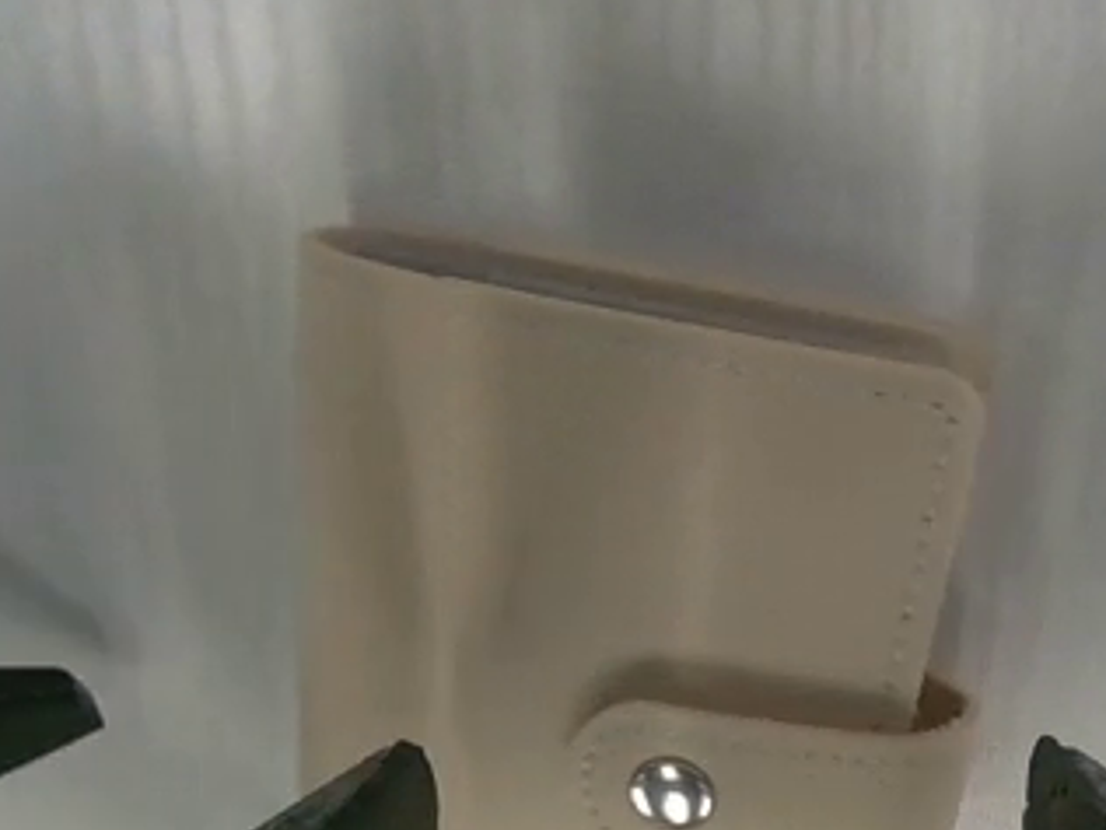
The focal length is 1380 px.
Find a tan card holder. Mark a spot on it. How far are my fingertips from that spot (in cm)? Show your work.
Where the fingertips would meet: at (728, 776), depth ≈ 14.9 cm
Tan card holder: at (635, 523), depth ≈ 14.9 cm
Forward = object depth - fingertip depth = 14.9 - 14.9 = 0.0 cm
Right of the fingertips ≈ -1.0 cm
Down from the fingertips ≈ -2.7 cm
Straight-line distance = √(forward² + right² + down²) = √(0.0² + (-1.0)² + (-2.7)²) = 2.9 cm
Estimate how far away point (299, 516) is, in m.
0.178
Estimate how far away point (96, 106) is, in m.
0.159
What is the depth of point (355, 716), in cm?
17.0
